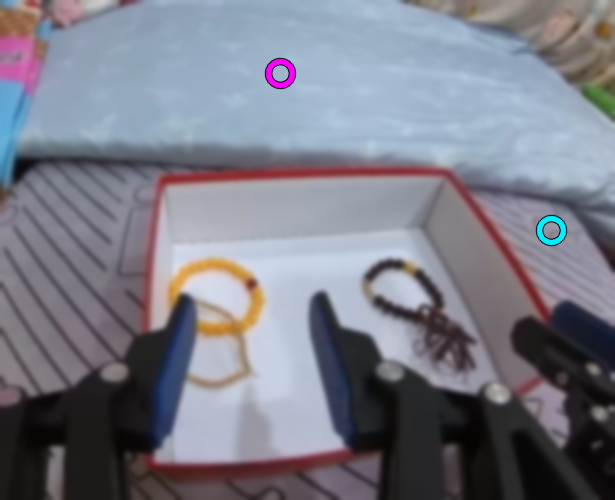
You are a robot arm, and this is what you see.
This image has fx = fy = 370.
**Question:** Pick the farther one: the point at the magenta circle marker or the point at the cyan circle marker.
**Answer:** The point at the magenta circle marker sits farther back.

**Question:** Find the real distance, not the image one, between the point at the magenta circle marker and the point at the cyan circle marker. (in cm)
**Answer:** Approximately 39.1 cm.

